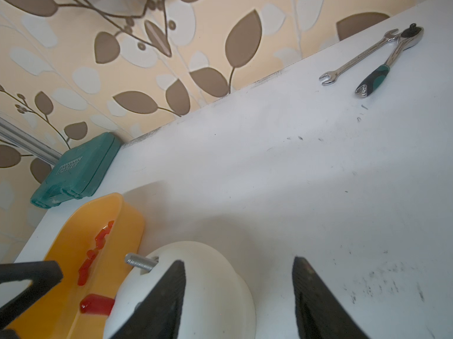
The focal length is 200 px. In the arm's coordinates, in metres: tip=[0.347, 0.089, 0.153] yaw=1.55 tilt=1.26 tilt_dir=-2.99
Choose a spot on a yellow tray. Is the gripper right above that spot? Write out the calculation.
Yellow tray: pixel (53, 318)
Where the gripper would land: (307, 314)
Gap right in the picture ≈ -0.412 m
Gap up in the picture ≈ 0.009 m (measured in the arm's xy plane; from this camera angle, the point appears below the landing spot)
Picture right, in the arm's axes = (cos(yaw), sin(yaw)) = (cos(1.55), sin(1.55)) = (0.021, 1.000)
Picture up, in the arm's axes = (-sin(yaw), cos(yaw)) = (-1.000, 0.021)
Move = gap right × picture right + gap up × picture up = -0.412 × (0.021, 1.000) + 0.009 × (-1.000, 0.021) = (-0.018, -0.412) m
Target = tip + move = (0.347, 0.089) + (-0.018, -0.412) = (0.329, -0.323) m
Distance to move = √((-0.018)² + (-0.412)²) = 0.412 m
Lined up (within 0.02 m)? 0.412 ≥ 0.02, so no
